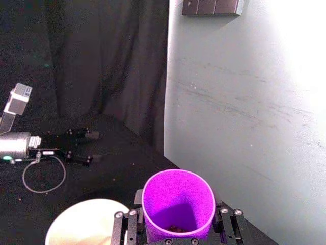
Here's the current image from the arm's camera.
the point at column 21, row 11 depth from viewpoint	669 mm
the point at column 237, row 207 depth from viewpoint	849 mm
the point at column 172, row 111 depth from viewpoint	1067 mm
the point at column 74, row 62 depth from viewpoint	816 mm
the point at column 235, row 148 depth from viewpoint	801 mm
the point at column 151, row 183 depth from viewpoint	154 mm
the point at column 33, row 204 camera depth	434 mm
